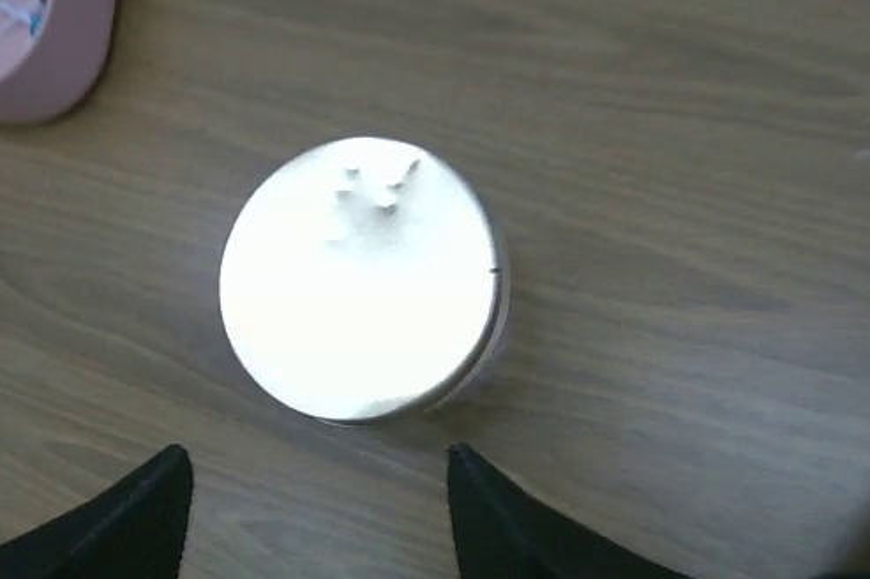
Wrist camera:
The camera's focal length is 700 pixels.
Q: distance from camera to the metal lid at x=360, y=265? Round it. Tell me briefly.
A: 19 centimeters.
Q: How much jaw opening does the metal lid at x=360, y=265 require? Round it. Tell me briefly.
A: Around 8 centimeters across.
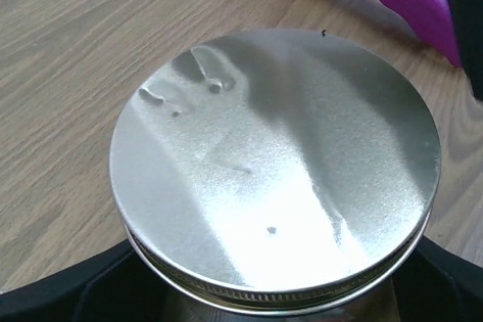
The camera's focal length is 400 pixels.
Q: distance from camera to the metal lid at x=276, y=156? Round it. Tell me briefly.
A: 10 centimeters.
